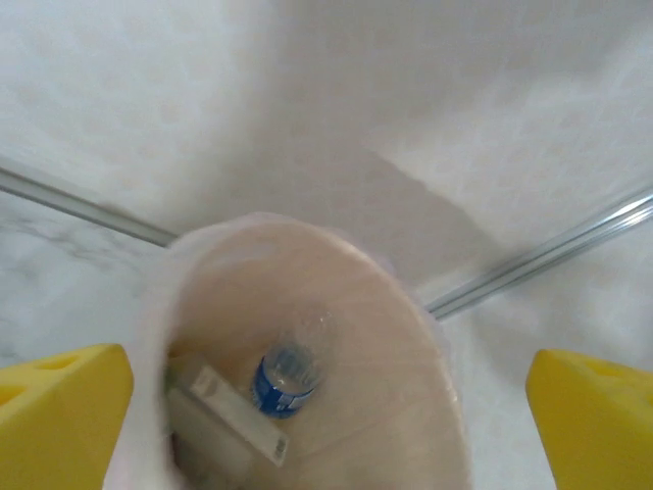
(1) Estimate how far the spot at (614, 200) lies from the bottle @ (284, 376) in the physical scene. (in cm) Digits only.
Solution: 57.5
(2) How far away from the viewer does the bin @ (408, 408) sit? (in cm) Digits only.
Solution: 36.5
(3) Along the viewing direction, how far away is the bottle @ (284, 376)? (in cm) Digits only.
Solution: 41.5
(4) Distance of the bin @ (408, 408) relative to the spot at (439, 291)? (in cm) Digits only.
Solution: 48.4
